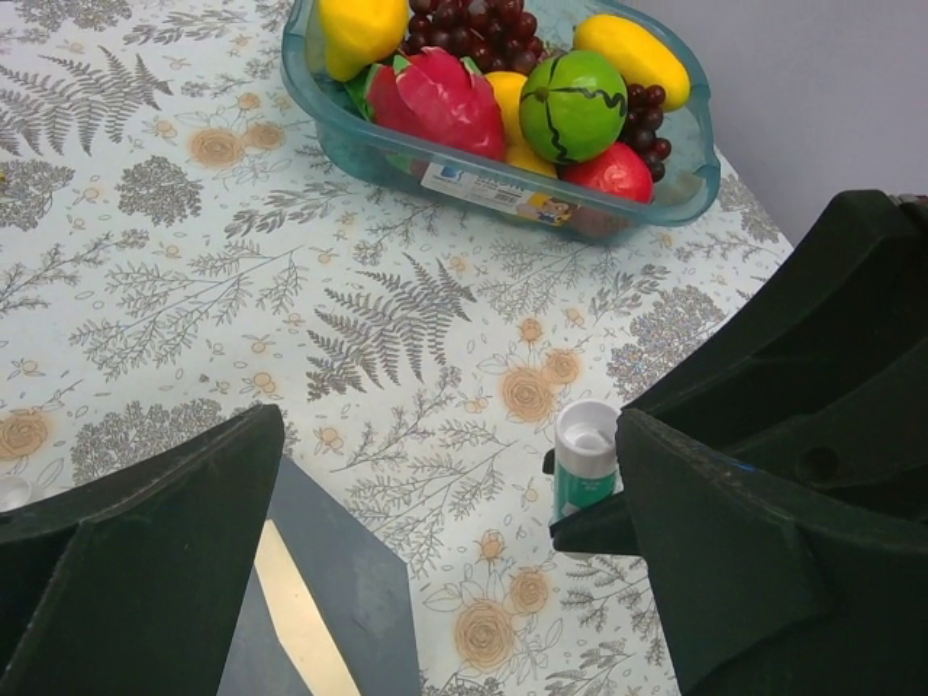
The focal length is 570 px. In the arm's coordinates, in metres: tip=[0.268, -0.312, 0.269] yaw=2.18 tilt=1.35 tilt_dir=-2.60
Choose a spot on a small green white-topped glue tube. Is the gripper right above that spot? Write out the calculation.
Small green white-topped glue tube: at (585, 427)
Where the gripper would land: (333, 545)
Error right in the image ~ 0.041 m
Error up in the image ~ 0.003 m
Image right, in the arm's axes = (cos(yaw), sin(yaw)) = (cos(2.18), sin(2.18)) = (-0.572, 0.820)
Image up, in the arm's axes = (-sin(yaw), cos(yaw)) = (-0.820, -0.572)
Move = error right * image right + error up * image up = 0.041 * (-0.572, 0.820) + 0.003 * (-0.820, -0.572) = (-0.026, 0.032) m
New position = tip + move = (0.268, -0.312) + (-0.026, 0.032) = (0.242, -0.280) m
Distance to move = sqrt((-0.026)**2 + 0.032**2) = 0.041 m
Lined up (within 0.02 m)? 0.041 >= 0.02, so no
